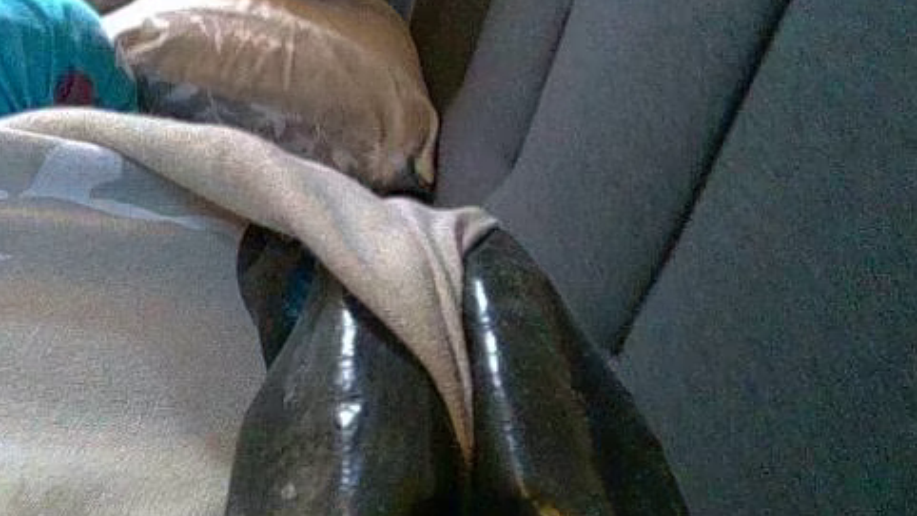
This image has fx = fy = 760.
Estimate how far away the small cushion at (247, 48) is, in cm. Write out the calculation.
Real span ≈ 34.8 cm
Edges: (127, 7), (435, 112)
Apparent span = √((435 − 127)² + (112 − 7)²) = 325 px
Distance from the camera = focal length × real span / apparent span = 760 × 34.8 / 325 = 81.4 cm
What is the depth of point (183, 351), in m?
0.105
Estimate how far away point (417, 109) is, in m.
0.816
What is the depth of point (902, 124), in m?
0.244
